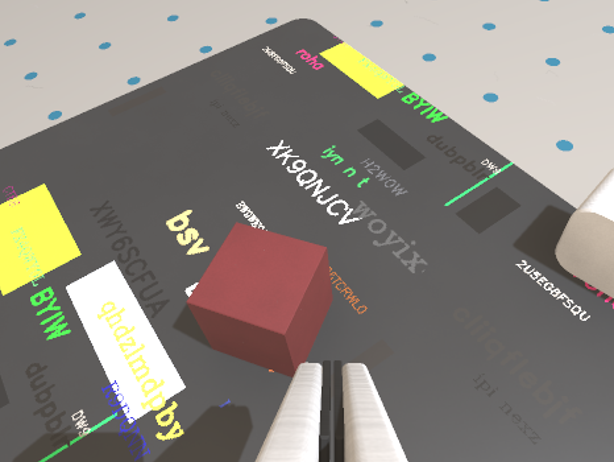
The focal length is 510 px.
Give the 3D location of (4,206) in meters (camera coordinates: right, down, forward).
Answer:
(-0.166, -0.013, 0.290)

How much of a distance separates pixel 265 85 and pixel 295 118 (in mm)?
40

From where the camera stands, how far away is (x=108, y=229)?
0.272 m

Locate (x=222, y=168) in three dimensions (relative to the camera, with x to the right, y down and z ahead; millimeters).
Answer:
(-48, -35, 293)

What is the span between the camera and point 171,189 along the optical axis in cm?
28.6

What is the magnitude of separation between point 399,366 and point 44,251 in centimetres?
18.7

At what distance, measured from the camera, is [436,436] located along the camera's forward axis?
190 millimetres

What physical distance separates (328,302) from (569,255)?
0.107m

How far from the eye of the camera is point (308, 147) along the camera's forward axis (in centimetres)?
29.6

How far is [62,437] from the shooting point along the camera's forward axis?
8.08 inches

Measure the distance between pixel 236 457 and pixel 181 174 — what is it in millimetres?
159

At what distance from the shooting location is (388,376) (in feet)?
0.678

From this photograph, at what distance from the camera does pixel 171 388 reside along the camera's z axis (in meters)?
0.213

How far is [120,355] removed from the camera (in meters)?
0.225

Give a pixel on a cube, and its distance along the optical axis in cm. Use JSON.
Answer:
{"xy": [264, 298], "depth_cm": 18.9}
